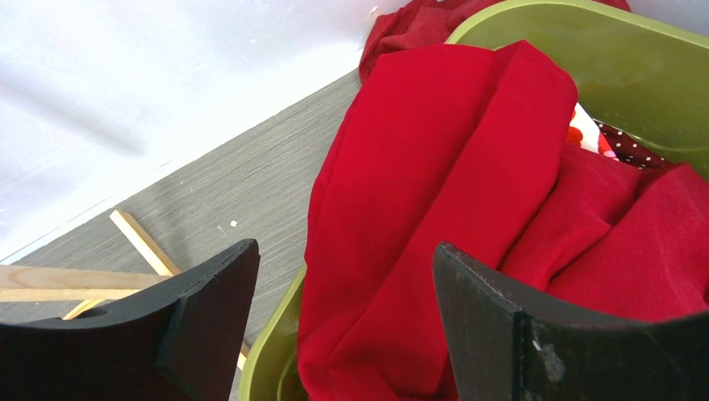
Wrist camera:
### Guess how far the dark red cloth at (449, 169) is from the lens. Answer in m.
roughly 0.21 m

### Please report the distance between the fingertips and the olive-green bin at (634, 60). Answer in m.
roughly 0.27 m

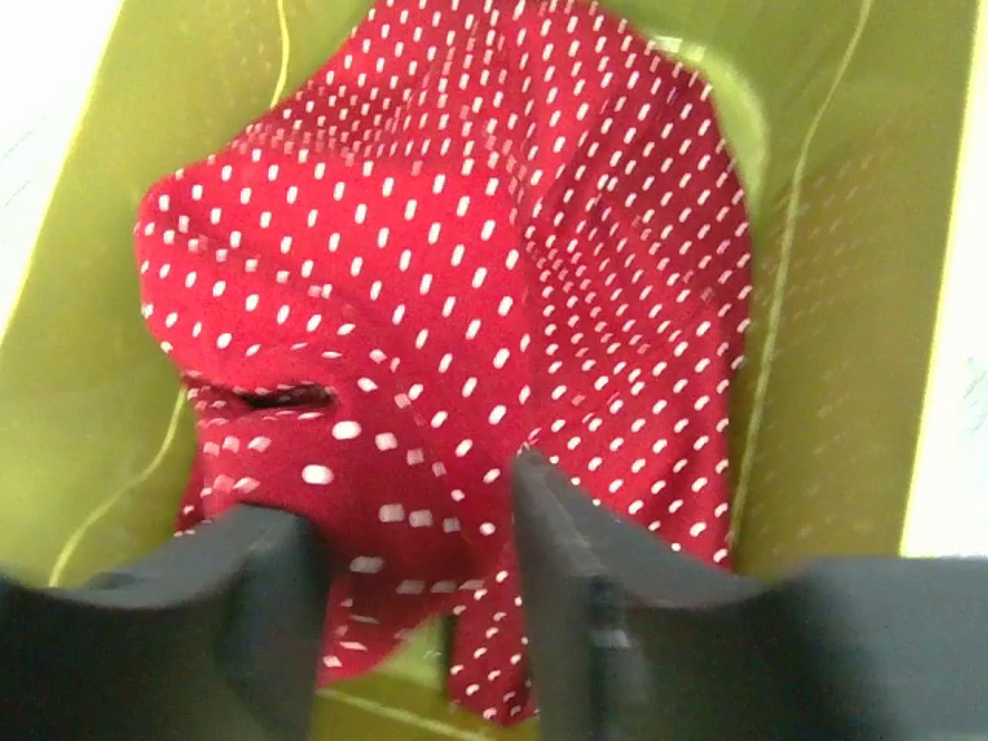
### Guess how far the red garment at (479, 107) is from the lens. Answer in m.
roughly 0.31 m

